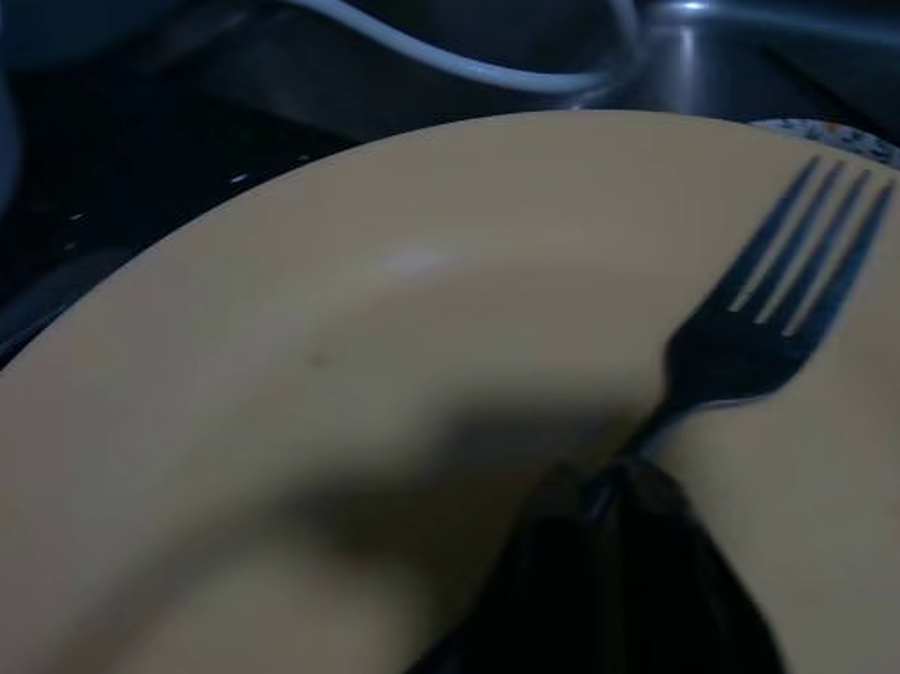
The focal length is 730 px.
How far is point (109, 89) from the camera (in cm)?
26.0
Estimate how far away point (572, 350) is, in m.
0.142
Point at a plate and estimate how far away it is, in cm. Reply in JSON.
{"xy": [244, 478], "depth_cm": 13.4}
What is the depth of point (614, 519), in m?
0.094
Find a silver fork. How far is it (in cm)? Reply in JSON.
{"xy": [745, 341], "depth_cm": 13.4}
